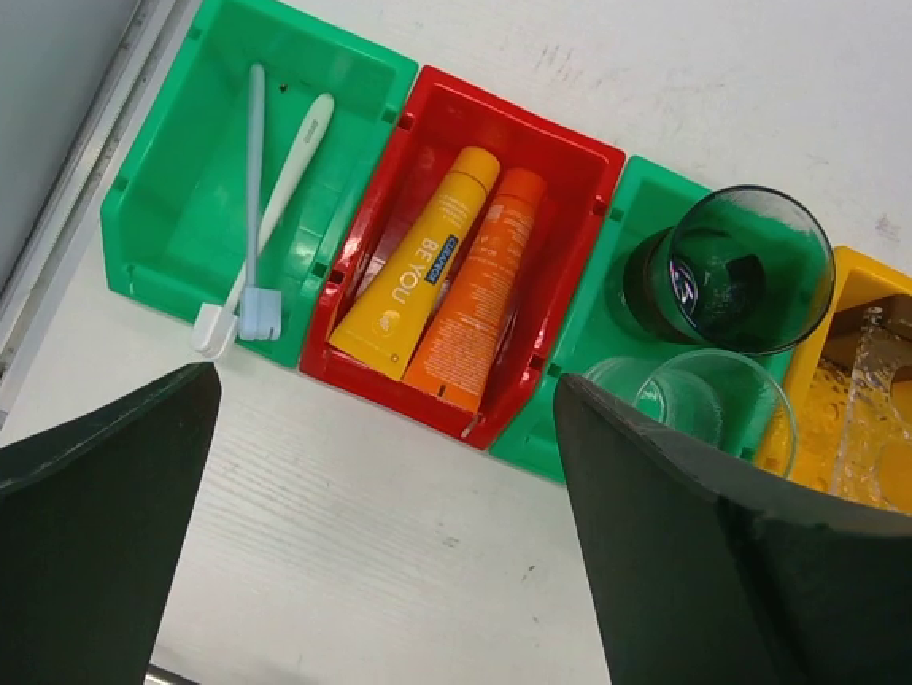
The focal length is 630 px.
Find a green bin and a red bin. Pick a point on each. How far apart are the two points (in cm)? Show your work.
Green bin: at (156, 226), depth ≈ 37.2 cm
Red bin: at (518, 119), depth ≈ 33.9 cm
Difference across the image ≈ 21.7 cm
Depth difference = 37.2 - 33.9 = 3.3 cm
Total distance = √(difference across the image² + depth difference²) = √(21.7² + 3.3²) = 21.9 cm
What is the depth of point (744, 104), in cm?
42.2
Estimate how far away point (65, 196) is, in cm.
41.5
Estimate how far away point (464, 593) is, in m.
0.39
